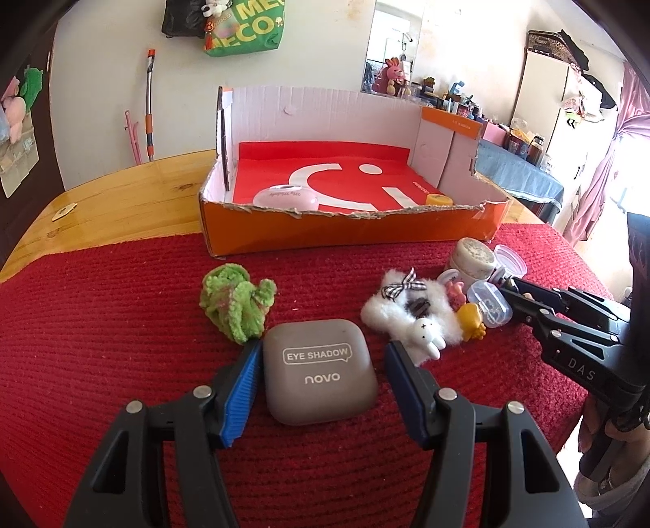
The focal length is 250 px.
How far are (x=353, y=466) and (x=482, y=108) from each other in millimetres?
1948

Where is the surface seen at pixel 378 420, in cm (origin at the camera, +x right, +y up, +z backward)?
(2.4, -6.5, -10.2)

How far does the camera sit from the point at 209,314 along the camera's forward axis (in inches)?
4.49

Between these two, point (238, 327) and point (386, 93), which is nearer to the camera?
point (238, 327)

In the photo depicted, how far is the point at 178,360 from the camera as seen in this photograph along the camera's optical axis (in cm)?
11.0

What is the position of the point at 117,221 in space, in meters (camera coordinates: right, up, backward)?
(-0.229, 0.066, -0.197)

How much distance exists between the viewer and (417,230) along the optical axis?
18.1 cm

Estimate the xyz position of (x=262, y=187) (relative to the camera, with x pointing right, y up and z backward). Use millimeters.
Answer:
(-67, 101, -245)

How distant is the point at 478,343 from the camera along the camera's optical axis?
13.6 cm

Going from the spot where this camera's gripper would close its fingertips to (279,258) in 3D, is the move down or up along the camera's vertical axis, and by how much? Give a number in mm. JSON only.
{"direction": "up", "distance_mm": 51}

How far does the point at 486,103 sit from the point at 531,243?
65.56 inches

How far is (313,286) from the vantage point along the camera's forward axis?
0.513 ft

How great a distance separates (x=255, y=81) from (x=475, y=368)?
1.297 meters

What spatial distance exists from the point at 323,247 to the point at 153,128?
127.2 cm

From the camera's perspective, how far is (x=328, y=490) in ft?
0.253

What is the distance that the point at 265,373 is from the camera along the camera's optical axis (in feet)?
0.327

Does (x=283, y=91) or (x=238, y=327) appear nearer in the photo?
(x=238, y=327)

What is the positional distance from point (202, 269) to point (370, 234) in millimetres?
122

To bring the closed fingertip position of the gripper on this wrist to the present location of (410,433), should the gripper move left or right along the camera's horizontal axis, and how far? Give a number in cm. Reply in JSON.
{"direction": "right", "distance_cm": 3.0}

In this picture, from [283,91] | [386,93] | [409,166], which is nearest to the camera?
[283,91]

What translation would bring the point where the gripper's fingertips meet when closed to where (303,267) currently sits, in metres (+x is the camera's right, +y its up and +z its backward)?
(-0.015, 0.044, -0.036)

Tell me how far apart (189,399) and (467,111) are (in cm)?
157.0

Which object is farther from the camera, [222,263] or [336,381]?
[222,263]

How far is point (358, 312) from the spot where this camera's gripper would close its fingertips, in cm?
3.0

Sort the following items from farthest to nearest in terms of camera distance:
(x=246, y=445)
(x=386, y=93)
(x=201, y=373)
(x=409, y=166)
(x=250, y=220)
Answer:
(x=386, y=93), (x=409, y=166), (x=250, y=220), (x=201, y=373), (x=246, y=445)

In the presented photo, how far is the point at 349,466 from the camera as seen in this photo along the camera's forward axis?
0.281 feet

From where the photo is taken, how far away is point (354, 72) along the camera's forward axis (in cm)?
92.6
